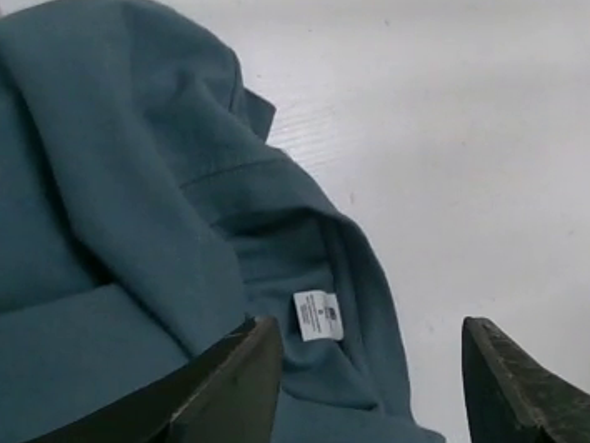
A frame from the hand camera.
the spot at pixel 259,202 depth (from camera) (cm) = 31.6
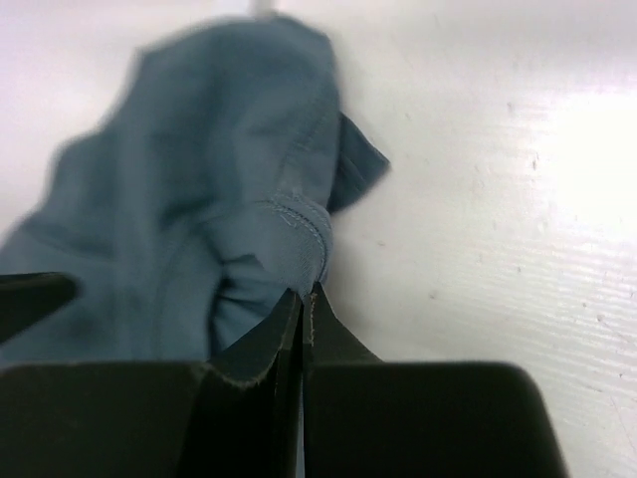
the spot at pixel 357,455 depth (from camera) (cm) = 2.9
